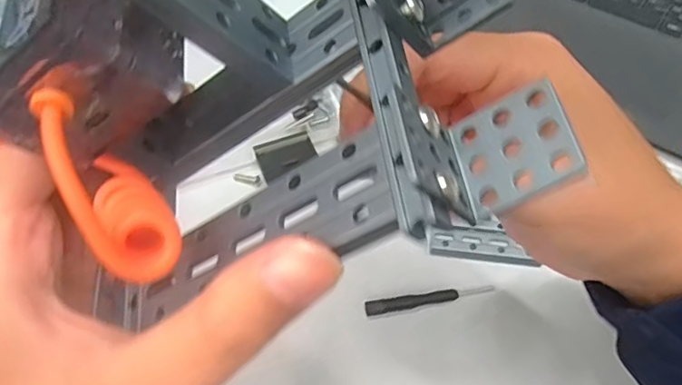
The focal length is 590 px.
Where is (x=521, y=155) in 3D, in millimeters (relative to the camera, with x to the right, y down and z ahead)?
(37, -8, 121)

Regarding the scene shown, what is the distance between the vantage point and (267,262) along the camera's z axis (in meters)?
0.120

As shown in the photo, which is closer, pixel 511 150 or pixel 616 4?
pixel 511 150

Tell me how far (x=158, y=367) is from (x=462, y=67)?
12.8cm

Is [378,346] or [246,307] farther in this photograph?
[378,346]

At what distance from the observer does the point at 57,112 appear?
119 mm

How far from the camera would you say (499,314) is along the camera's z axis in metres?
0.323

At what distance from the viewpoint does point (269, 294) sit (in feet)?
0.396

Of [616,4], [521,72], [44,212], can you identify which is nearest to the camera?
[44,212]

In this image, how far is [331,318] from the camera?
322mm

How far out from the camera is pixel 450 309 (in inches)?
12.74

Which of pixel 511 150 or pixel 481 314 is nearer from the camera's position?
pixel 511 150

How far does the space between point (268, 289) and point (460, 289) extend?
0.227 meters

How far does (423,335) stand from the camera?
12.51 inches

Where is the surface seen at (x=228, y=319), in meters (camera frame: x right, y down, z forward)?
(-0.023, 0.026, 0.122)

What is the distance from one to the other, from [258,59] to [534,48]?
98 millimetres

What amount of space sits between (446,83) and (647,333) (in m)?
0.113

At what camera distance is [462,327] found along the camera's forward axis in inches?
12.52

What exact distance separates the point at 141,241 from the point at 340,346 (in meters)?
0.204

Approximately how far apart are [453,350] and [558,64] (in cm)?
17.5

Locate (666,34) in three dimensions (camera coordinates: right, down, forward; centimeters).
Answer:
(23.7, -11.5, 43.2)

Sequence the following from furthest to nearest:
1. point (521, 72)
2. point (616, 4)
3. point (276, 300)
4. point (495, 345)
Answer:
point (616, 4) > point (495, 345) > point (521, 72) > point (276, 300)

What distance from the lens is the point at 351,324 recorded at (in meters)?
0.320
